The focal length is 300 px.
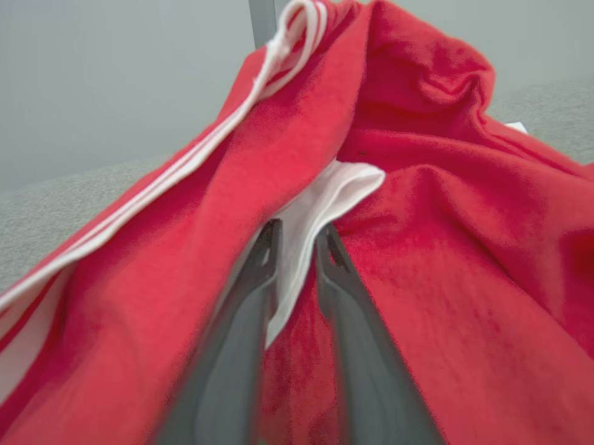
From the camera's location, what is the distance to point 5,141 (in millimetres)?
398

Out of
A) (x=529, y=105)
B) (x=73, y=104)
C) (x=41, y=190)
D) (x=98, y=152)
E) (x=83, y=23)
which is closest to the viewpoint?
(x=41, y=190)

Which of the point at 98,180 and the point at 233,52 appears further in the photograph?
the point at 233,52

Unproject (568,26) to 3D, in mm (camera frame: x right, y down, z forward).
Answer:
(489, -352, 516)

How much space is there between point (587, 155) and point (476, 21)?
1.329 feet

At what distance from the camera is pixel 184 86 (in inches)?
16.48

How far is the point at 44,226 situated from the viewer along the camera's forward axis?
0.524ft

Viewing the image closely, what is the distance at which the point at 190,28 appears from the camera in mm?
367

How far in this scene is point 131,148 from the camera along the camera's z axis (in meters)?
0.45

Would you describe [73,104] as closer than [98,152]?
Yes

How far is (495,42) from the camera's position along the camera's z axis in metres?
0.49

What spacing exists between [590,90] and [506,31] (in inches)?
12.89

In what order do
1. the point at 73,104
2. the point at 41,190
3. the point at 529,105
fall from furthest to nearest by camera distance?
the point at 73,104, the point at 529,105, the point at 41,190

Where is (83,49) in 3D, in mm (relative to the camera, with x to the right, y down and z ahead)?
(-262, -214, 350)

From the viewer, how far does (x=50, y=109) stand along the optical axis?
0.39 metres

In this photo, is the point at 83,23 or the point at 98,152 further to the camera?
the point at 98,152

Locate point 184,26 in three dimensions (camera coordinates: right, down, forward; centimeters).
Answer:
(-14.1, -24.7, 36.4)

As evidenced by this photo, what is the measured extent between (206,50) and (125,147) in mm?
192

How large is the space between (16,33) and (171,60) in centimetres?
17.2

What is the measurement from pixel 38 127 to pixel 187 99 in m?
0.21

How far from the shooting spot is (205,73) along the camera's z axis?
1.356ft

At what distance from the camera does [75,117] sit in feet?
1.33

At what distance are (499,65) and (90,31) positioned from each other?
638 mm
